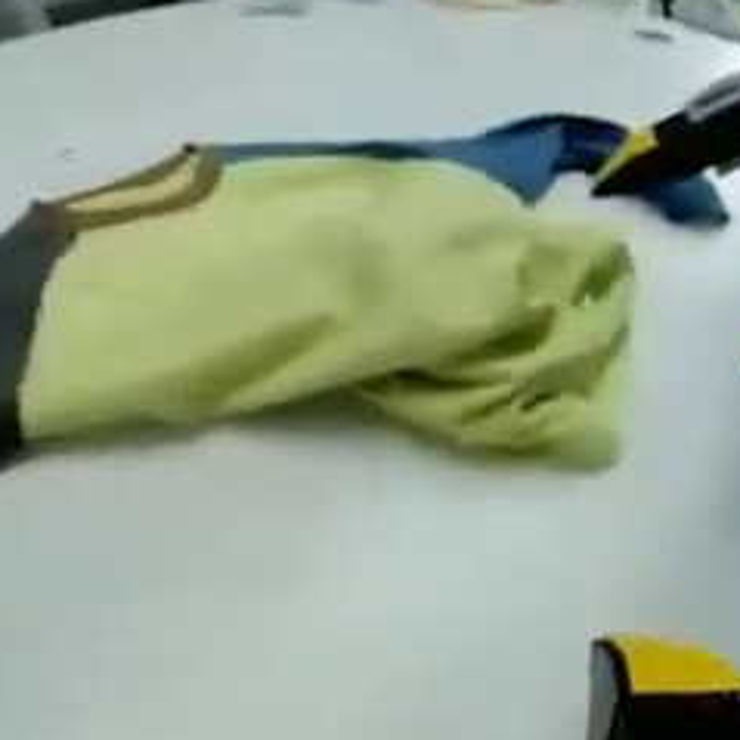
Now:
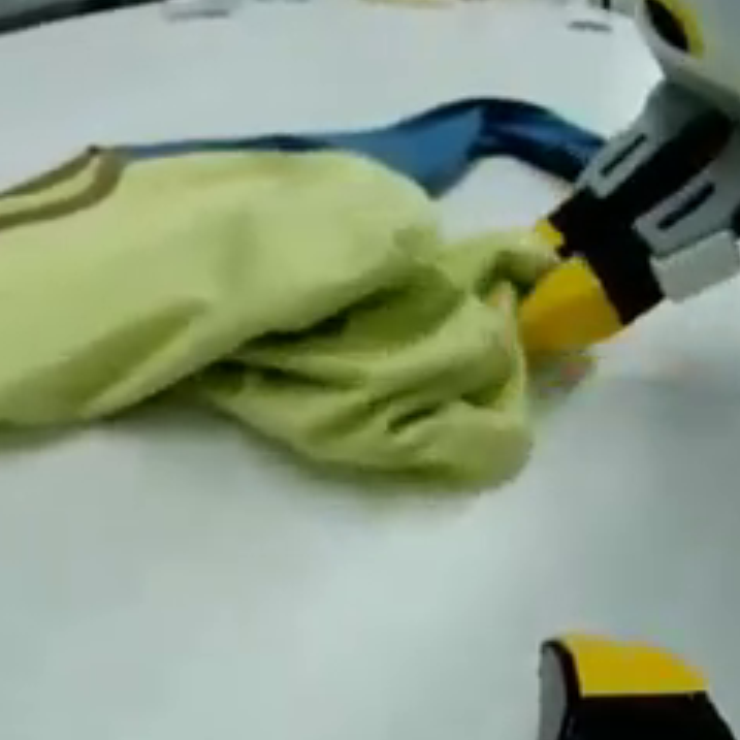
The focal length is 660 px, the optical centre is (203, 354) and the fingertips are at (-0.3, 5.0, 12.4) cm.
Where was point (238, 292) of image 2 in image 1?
[366, 300]
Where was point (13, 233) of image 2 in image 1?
[119, 229]
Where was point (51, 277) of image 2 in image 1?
[165, 275]
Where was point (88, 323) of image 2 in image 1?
[213, 323]
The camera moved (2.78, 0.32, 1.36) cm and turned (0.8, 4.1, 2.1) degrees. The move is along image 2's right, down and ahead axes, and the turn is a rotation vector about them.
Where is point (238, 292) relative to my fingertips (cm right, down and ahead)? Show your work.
Match in image 1: (366, 300)
Lens distortion: small
Corrected for the turn = (366, 300) rotated by (-0.8, -4.1, -2.1) degrees = (315, 305)
Shift in x = 315 - 238 = 77 px
Pixels from centre = 315 - 203 = 112 px
Depth = (focal length × move right - pixels from centre × move ahead) / shift = (660 × 2.78 - 112 × 1.36) / 77 = (1834.8 - 152.32) / 77 = 1682.48 / 77 = 21.9 cm
Right of the camera = (x - centre x) × depth / focal length = (238 - 203) × 21.9 / 660 = 1.2 cm
Down from the camera = (y - centre y) × depth / focal length = (292 - 354) × 21.9 / 660 = -2.1 cm
Offset = (right, down, depth) - fingertips = (1.2, -2.1, 21.9) - (-0.3, 5.0, 12.4) = (1.5, -7.1, 9.5) cm
Would the fingertips close on that exact spot? no
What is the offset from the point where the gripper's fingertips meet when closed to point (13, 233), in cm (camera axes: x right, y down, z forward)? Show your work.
Match in image 1: (119, 229)
Lens distortion: too large to triangulate
Depth by eye ≈ 33.7 cm
Right of the camera ≈ -10.1 cm
Down from the camera ≈ -6.4 cm
Offset = (right, down, depth) - fingertips = (-10.1, -6.4, 33.7) - (-0.3, 5.0, 12.4) = (-9.8, -11.4, 21.3) cm
Would the fingertips close on that exact spot? no
